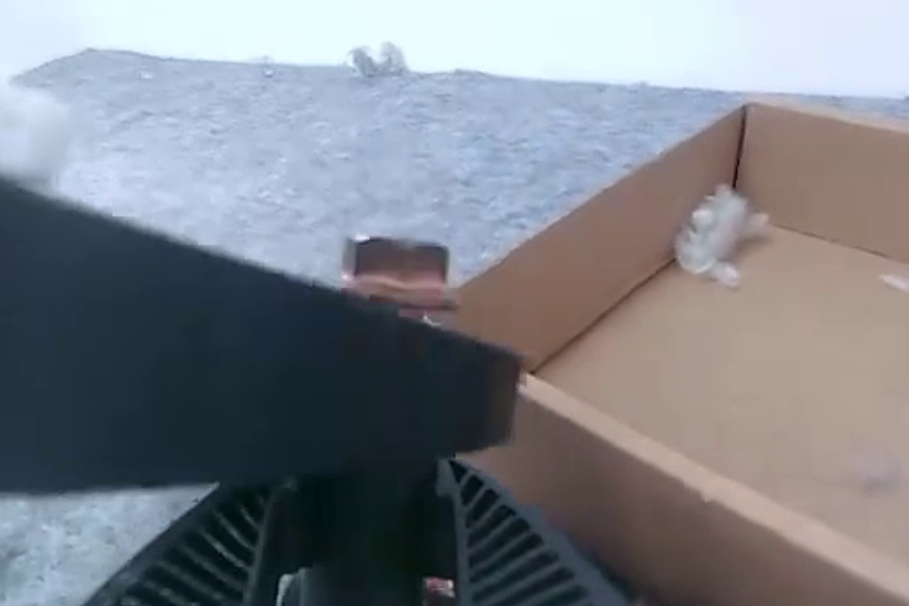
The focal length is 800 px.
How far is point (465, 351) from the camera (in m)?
0.108
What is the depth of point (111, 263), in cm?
6.6
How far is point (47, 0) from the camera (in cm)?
75.5
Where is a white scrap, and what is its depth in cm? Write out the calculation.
Position in the image: (725, 220)
Opposite edges: (701, 274), (739, 195)
Size in pixels = √((739 − 701)² + (274 − 195)²) = 88 px
Actual size ≈ 2.8 cm
Distance from the camera = focal length × actual size / size in pixels = 800 × 2.8 / 88 = 25.5 cm
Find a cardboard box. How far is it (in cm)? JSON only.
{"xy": [752, 446], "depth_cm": 18.9}
